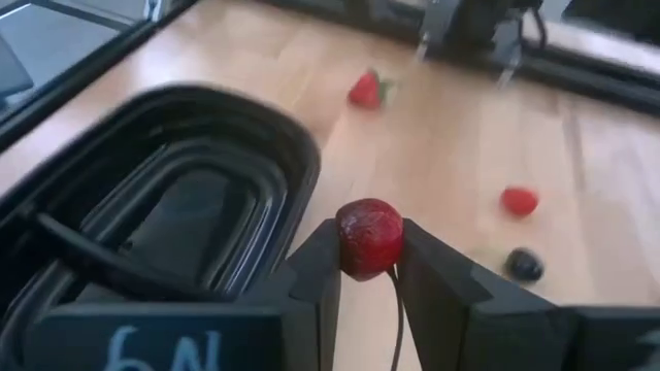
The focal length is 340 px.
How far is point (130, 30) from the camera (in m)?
0.371
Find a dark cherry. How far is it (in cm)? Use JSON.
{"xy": [523, 264], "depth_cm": 24.7}
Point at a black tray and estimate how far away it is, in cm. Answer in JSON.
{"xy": [179, 184], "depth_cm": 25.6}
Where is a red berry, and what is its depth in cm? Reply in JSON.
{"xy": [369, 222], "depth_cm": 9.0}
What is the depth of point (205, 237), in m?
0.242
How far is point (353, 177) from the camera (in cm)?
29.7
